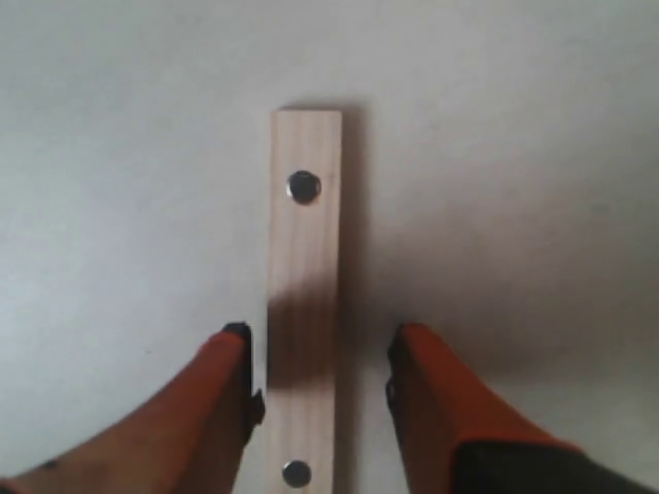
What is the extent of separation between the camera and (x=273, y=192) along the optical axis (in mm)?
116

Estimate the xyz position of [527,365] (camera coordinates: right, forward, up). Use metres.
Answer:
(0.051, 0.130, -0.036)

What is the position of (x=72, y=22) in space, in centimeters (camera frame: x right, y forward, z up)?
(-6.3, 12.6, 5.0)

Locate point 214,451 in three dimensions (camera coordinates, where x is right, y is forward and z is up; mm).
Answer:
(-19, 83, -37)

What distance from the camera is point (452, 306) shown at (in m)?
0.13

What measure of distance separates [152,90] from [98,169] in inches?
0.99

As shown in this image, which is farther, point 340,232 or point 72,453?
point 340,232

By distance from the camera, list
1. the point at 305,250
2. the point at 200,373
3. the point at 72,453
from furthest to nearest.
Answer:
the point at 305,250, the point at 200,373, the point at 72,453

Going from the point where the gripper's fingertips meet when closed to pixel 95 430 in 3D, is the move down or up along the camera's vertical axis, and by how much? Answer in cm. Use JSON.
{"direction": "down", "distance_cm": 2.6}

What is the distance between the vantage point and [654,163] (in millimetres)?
119

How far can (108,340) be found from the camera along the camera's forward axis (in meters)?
0.14

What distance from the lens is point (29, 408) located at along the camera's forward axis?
14.5cm

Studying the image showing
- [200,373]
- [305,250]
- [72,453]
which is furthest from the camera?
[305,250]

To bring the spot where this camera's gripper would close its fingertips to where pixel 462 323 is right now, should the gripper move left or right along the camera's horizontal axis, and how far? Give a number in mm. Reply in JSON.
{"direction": "right", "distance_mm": 35}

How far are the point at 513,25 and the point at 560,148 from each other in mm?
31

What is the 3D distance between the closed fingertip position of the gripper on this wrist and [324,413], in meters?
0.01

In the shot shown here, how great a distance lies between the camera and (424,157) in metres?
0.12

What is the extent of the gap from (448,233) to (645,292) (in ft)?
0.16

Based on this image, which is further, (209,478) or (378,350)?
(378,350)

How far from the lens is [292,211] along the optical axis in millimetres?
116

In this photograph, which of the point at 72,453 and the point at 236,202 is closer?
the point at 72,453

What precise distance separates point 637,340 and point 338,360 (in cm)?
7.5

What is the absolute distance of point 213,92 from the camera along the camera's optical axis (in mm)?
126

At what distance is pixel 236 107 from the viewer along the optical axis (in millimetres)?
126

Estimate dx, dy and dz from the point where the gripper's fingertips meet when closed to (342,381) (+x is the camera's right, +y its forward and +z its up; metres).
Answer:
(0.004, 0.016, -0.010)

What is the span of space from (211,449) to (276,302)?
42mm

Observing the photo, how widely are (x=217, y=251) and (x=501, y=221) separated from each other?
0.237 ft
